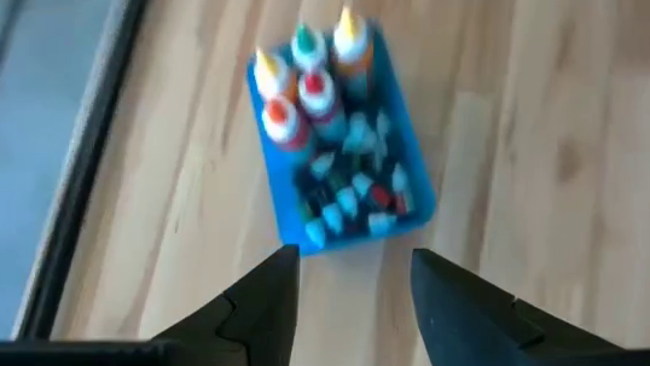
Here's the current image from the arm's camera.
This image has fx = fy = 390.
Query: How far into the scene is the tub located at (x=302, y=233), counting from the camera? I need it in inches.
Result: Around 13.5 inches.
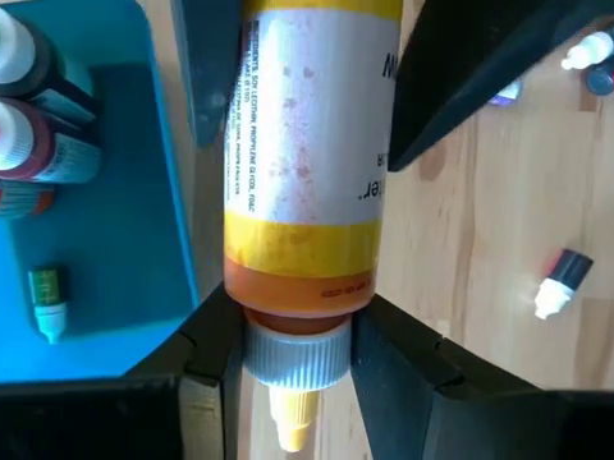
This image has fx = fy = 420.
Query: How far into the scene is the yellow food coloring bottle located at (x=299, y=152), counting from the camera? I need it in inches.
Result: Around 3.0 inches.
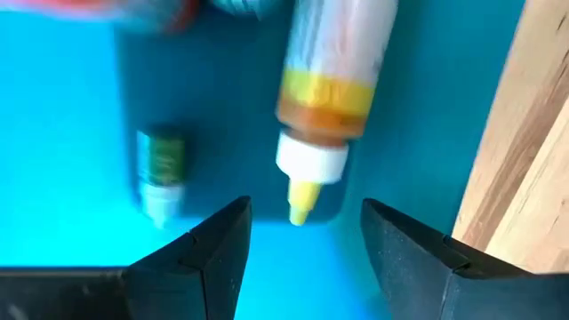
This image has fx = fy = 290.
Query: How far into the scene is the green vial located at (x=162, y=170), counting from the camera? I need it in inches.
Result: Around 4.6 inches.
